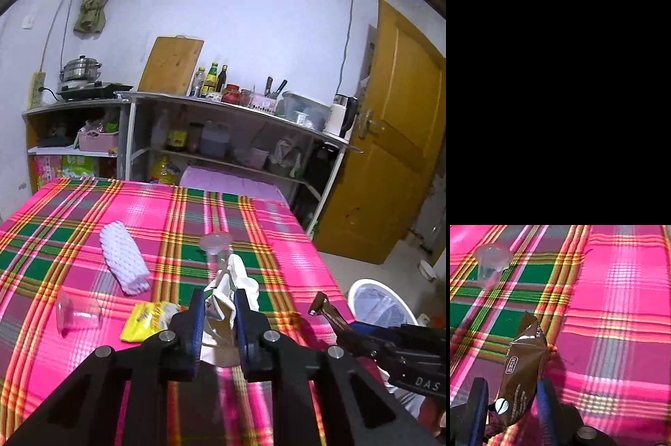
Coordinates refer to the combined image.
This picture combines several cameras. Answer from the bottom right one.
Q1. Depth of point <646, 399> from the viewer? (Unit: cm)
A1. 17

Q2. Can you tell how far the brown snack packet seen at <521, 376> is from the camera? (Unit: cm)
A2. 13

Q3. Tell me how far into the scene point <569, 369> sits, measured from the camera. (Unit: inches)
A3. 8

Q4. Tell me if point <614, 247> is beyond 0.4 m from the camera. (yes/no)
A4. No.

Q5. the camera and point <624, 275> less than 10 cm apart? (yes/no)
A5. No.

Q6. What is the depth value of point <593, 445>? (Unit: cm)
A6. 8

